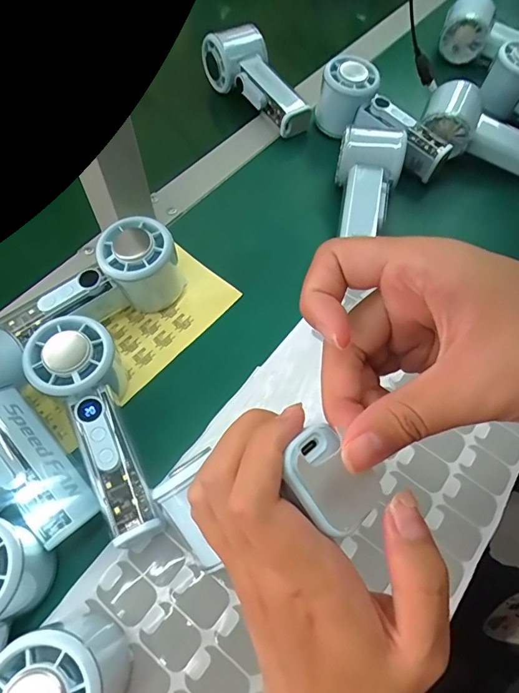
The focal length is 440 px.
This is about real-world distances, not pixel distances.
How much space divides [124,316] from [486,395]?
300 mm

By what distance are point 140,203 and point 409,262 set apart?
0.297m

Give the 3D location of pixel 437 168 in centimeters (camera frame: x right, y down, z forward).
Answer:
(18.1, -18.0, 44.3)

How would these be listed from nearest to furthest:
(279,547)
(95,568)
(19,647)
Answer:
(279,547) → (19,647) → (95,568)

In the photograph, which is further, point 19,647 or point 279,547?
point 19,647

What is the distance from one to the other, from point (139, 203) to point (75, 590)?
0.986 feet

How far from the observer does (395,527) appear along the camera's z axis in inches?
6.27

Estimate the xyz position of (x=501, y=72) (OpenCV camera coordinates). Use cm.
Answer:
(26.0, -29.4, 46.8)

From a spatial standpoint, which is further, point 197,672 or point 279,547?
point 197,672

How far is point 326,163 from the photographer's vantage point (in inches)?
18.69

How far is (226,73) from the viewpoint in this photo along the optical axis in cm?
48.8

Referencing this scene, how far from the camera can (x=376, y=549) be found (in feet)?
0.955

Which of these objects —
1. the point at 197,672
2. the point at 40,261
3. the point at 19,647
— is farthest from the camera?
the point at 40,261

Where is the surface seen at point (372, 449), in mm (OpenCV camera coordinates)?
(40, 36, 154)

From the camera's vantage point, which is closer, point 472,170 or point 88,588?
point 88,588

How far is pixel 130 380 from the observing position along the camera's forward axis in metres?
0.343

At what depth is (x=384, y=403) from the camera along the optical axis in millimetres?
156

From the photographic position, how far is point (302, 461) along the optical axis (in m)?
0.159

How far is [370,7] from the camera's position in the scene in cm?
64.1

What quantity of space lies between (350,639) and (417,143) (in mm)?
430

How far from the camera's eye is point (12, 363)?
0.971 ft

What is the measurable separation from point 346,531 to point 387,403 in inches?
1.94
